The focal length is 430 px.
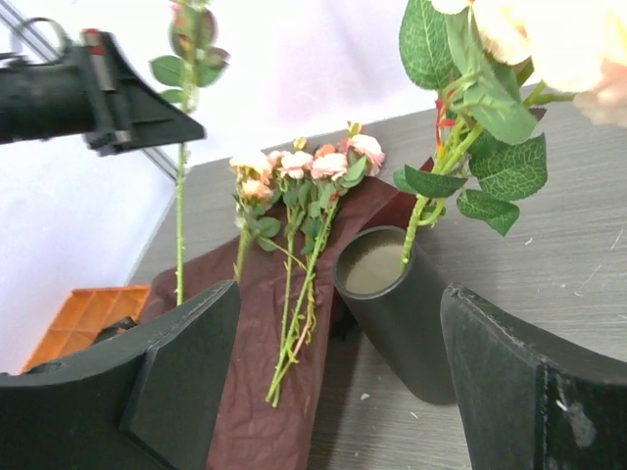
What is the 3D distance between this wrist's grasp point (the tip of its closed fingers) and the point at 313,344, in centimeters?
42.4

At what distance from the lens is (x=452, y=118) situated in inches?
7.94

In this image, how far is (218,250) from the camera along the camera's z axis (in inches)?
30.33

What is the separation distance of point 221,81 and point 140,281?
1.425 ft

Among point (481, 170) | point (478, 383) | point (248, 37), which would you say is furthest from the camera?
point (248, 37)

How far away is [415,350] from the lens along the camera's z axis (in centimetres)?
35.3

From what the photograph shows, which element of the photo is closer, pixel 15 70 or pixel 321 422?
pixel 15 70

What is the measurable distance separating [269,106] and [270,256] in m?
0.34

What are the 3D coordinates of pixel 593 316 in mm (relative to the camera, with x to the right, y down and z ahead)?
(289, 84, 412)

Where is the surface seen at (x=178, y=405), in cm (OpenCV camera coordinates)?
(-3.1, 4.0, 10.0)

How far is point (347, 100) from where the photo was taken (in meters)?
0.81

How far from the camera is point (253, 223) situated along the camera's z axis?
0.72m

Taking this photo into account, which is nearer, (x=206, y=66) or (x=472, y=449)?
(x=472, y=449)

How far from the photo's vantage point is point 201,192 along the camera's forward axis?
975 millimetres

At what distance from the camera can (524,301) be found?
45.8 cm

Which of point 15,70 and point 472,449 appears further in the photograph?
point 15,70

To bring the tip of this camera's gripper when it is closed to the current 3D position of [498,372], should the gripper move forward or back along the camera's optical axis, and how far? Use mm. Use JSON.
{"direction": "back", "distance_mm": 56}

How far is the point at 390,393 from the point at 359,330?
0.10 m

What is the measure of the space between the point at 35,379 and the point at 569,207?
0.56 meters

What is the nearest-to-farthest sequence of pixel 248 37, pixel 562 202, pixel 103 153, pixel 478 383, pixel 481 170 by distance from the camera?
pixel 478 383
pixel 481 170
pixel 103 153
pixel 562 202
pixel 248 37

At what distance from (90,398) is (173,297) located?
0.66 metres

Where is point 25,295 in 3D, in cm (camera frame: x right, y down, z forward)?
(-54.1, 11.4, 83.6)

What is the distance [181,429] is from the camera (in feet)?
0.33

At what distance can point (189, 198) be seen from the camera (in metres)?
0.99

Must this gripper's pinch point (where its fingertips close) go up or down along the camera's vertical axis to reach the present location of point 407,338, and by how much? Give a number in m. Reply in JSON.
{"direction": "down", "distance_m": 0.064}

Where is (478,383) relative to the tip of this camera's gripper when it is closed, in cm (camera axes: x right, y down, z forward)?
(3.4, 1.9, -4.3)

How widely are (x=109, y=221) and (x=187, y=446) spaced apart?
98.3 cm
